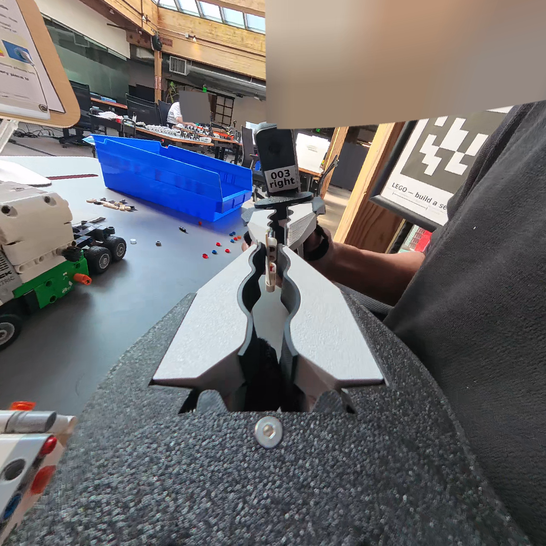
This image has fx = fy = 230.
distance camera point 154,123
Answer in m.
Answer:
3.518 metres
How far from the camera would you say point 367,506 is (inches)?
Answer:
1.6 inches
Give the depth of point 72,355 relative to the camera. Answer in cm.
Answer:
17.7 centimetres
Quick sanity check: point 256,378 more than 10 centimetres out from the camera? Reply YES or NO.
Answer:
YES
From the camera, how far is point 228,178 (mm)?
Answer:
636 millimetres
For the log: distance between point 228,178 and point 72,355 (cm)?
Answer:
56.3 centimetres
